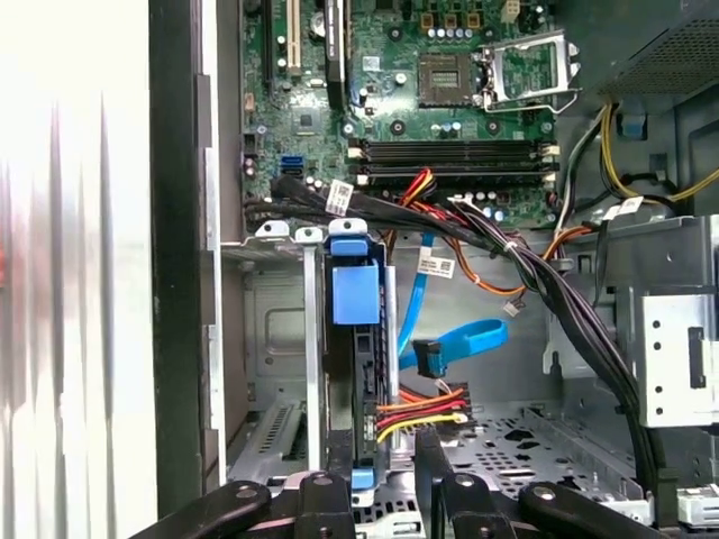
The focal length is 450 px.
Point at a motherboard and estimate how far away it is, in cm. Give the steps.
Location: (363, 90)
Endpoints: (243, 113), (553, 113)
Span in pixels = 553 - 243 = 310 px
Actual span: about 24.2 cm
Distance = focal length * actual span / span in pixels = 450 * 24.2 / 310 = 35.1 cm
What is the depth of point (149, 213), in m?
0.184
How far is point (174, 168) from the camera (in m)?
0.184
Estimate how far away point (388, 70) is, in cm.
34.7
